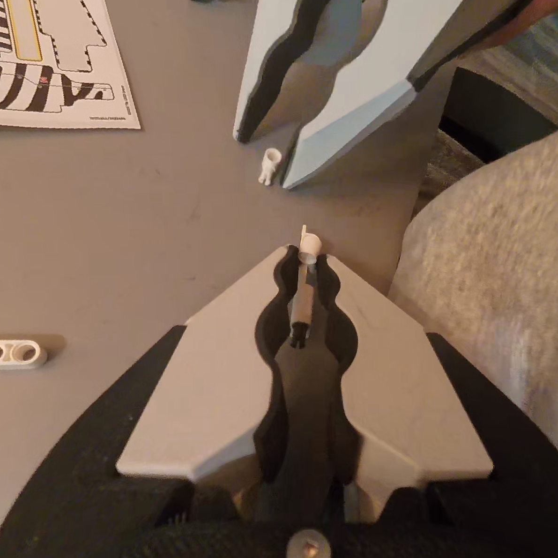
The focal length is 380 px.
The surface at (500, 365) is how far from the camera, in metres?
0.117 metres

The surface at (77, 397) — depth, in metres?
0.124 metres

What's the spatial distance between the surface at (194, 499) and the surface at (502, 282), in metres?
0.123 metres

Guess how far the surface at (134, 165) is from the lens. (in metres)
0.162 metres

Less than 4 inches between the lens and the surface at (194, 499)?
yep

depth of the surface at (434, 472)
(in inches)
2.4 inches

